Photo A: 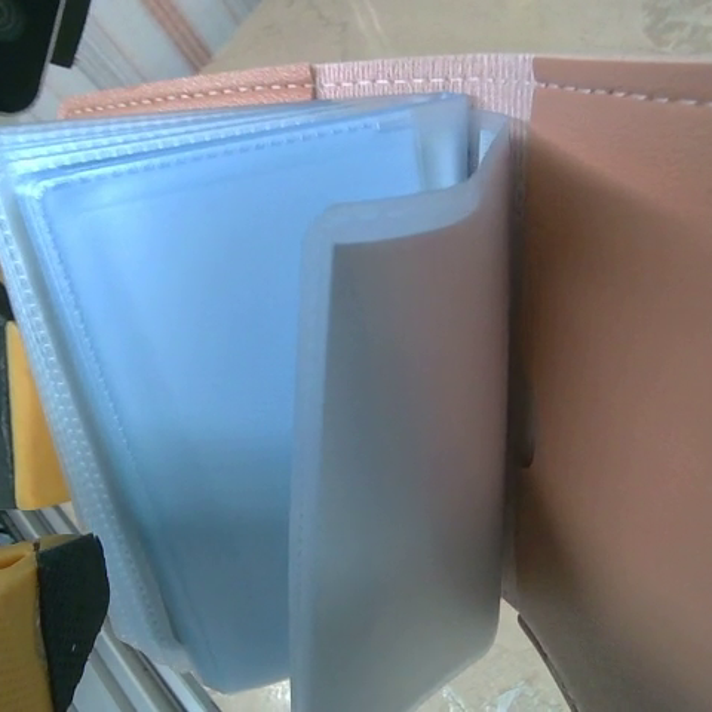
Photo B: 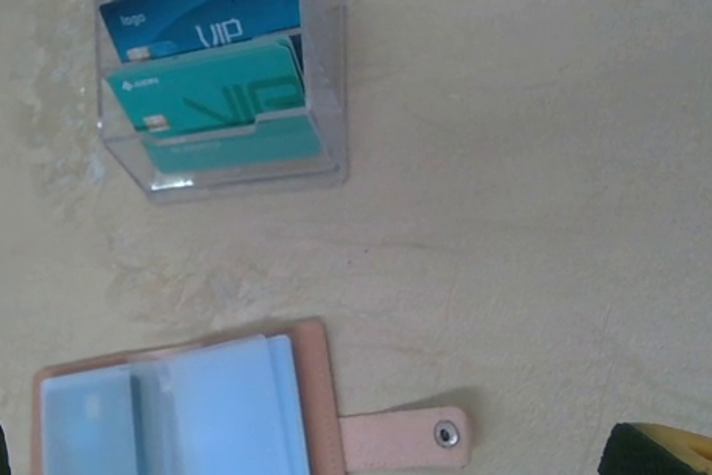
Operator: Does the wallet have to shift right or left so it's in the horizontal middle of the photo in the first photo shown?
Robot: left
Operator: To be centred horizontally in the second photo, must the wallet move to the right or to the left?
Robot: right
